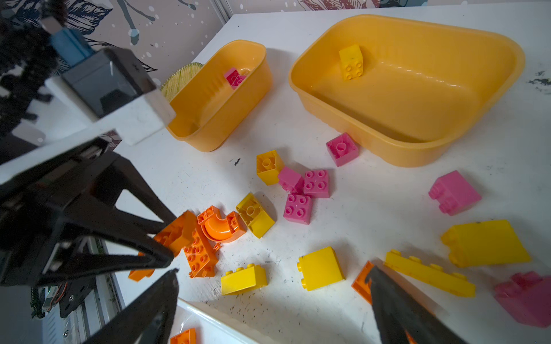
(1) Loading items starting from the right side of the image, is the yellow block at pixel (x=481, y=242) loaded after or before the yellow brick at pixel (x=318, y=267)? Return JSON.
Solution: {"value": "before"}
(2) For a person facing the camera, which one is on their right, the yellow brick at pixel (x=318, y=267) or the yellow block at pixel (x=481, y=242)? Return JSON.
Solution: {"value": "the yellow brick"}
